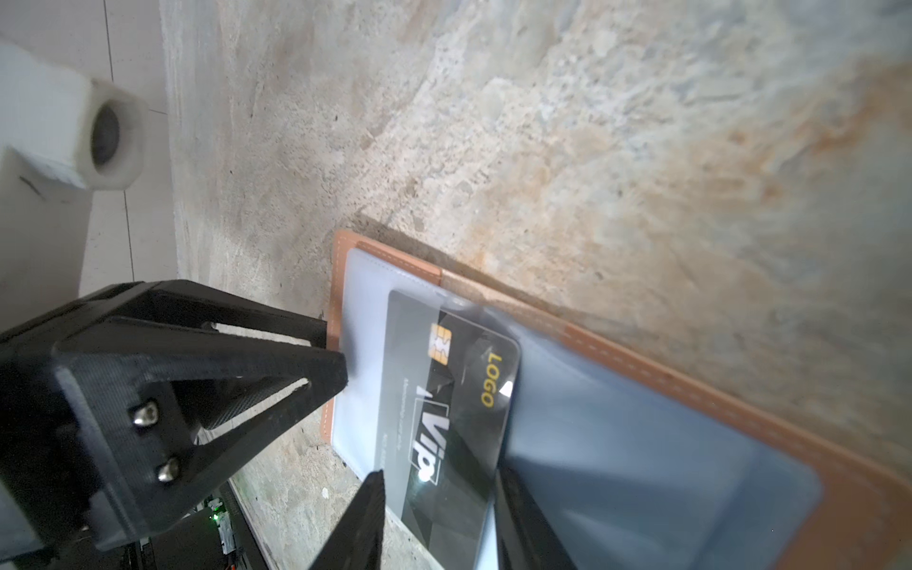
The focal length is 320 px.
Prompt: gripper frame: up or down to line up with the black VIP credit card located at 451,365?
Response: up

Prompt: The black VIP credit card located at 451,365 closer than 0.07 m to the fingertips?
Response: yes

